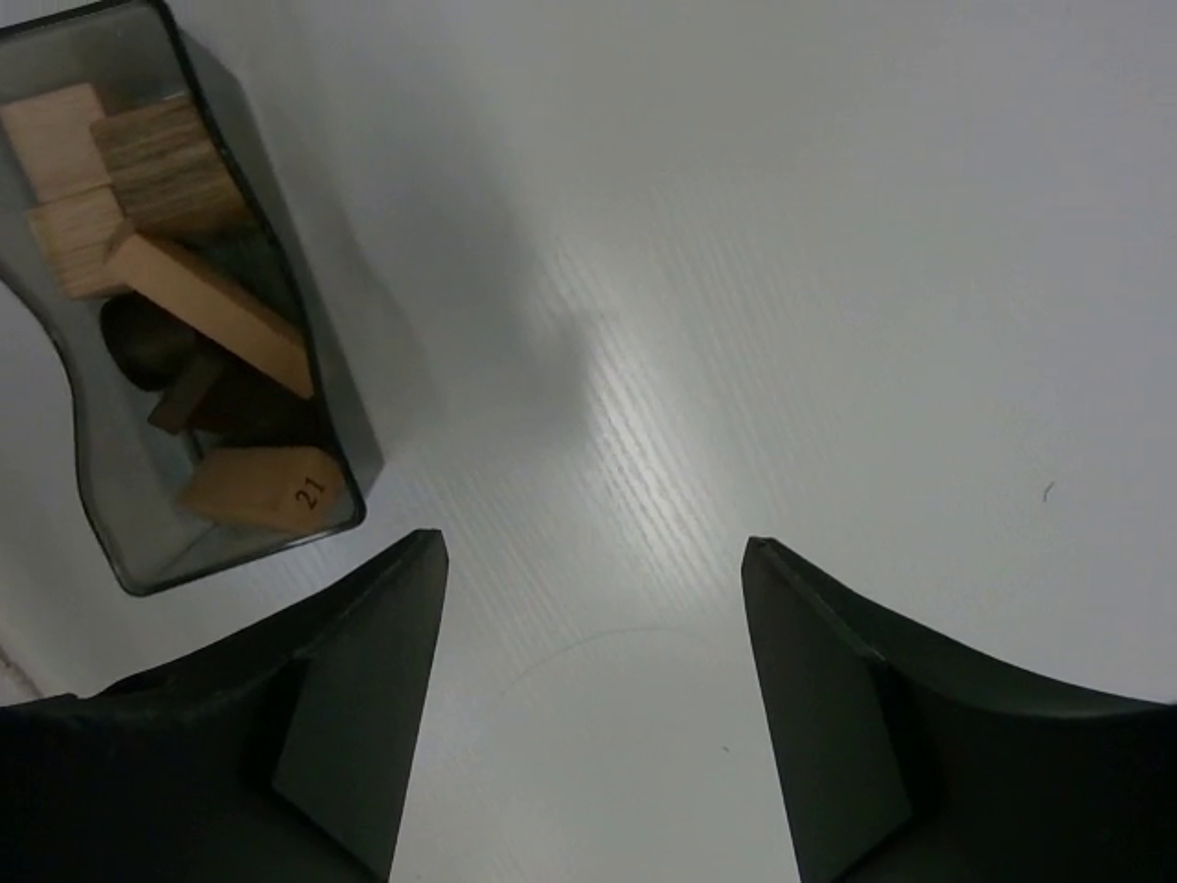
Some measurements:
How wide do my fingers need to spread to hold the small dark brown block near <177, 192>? 31 millimetres.
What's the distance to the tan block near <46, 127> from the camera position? 222 millimetres.
